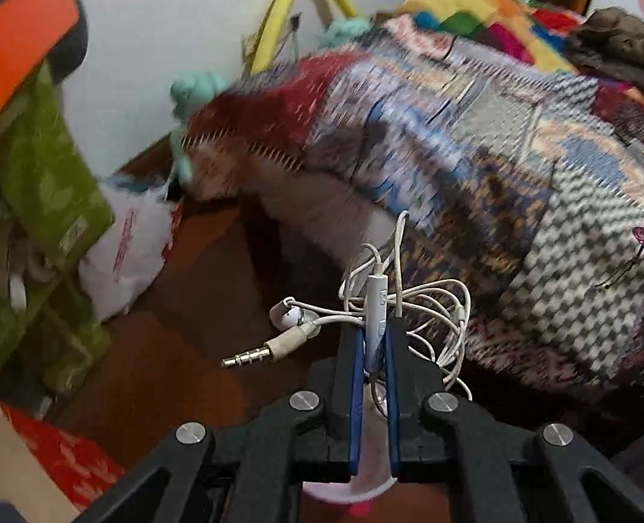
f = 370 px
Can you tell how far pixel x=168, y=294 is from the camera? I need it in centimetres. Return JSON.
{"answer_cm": 82.5}
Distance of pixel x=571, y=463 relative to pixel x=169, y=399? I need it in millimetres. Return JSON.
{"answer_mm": 771}
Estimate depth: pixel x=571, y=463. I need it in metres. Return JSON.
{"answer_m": 0.051}
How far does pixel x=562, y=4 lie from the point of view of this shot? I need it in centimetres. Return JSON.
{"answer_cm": 183.1}
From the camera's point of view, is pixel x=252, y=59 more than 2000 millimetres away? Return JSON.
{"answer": false}
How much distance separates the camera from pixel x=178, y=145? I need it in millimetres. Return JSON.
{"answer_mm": 963}
